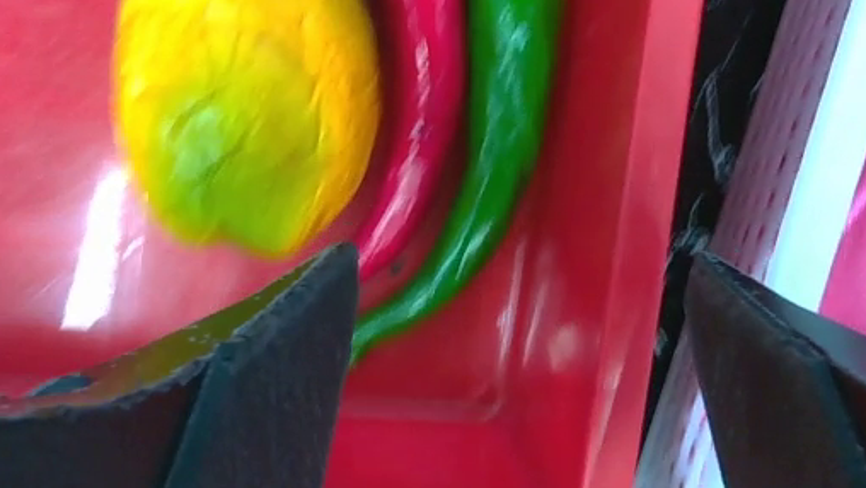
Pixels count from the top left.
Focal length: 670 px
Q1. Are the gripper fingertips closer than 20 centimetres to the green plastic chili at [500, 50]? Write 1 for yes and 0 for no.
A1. 1

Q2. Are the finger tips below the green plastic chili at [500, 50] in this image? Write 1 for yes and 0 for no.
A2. 1

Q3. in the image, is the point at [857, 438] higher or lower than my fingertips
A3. lower

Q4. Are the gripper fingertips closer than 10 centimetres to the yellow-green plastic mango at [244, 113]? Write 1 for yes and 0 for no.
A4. 1

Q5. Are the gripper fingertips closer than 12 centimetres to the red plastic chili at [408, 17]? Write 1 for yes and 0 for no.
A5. 1

